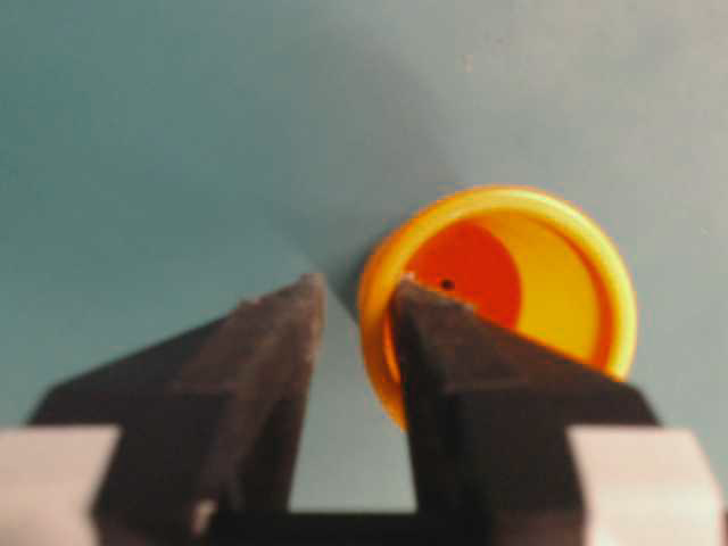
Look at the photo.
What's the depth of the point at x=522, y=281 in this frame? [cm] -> 19.9 cm
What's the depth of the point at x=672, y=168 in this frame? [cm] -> 22.6 cm
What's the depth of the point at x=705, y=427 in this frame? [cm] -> 23.1 cm
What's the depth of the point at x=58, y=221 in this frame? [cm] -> 20.1 cm
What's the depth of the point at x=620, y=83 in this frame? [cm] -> 22.2 cm
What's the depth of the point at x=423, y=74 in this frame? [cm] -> 21.3 cm
